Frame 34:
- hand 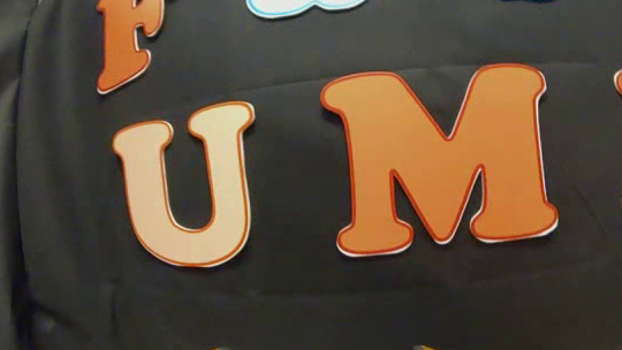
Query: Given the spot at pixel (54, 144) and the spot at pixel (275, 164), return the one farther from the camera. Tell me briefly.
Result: The spot at pixel (54, 144) is farther.
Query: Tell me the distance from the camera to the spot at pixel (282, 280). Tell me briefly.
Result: Maybe 607 millimetres.
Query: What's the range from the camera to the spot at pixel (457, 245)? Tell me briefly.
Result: Somewhere near 561 millimetres.
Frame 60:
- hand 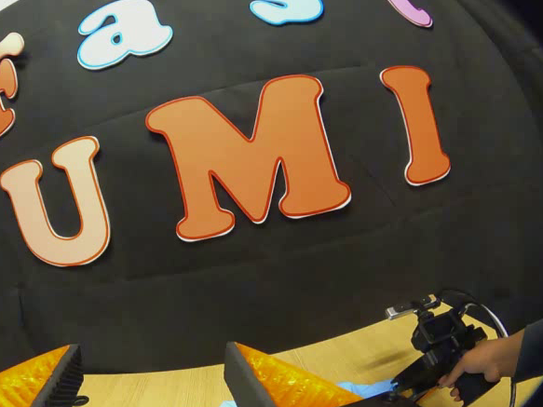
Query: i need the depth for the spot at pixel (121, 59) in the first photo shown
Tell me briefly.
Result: Estimated at 724 millimetres.
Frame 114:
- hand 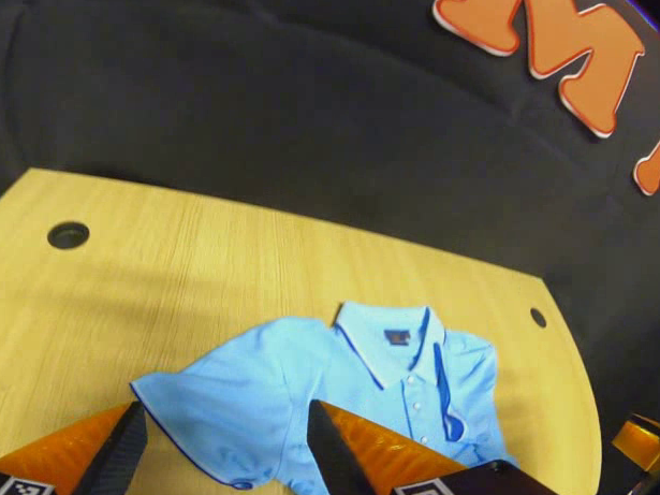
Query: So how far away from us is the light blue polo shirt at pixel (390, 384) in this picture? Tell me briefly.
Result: Approximately 358 millimetres.
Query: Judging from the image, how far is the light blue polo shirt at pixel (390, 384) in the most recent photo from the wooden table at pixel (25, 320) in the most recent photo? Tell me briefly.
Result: About 399 millimetres.
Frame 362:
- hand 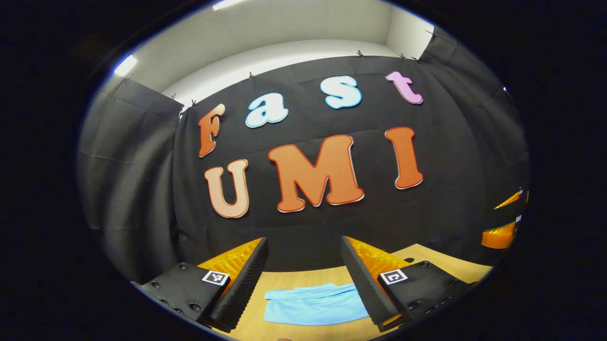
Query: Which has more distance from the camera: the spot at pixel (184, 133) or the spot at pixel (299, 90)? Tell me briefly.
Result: I'd go with the spot at pixel (184, 133).
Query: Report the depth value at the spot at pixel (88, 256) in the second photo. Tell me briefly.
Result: The depth is 572 millimetres.
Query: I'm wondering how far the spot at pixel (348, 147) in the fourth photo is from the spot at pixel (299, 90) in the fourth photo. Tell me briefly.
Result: Best guess: 459 millimetres.
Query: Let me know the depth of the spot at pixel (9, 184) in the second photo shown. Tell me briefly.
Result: 534 millimetres.
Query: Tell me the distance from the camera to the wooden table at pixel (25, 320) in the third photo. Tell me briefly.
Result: It's about 229 millimetres away.
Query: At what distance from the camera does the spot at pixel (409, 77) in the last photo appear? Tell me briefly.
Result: 610 millimetres from the camera.
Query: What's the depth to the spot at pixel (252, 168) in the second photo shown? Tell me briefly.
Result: It's about 604 millimetres away.
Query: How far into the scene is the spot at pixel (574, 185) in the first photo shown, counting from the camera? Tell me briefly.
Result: About 520 millimetres from the camera.
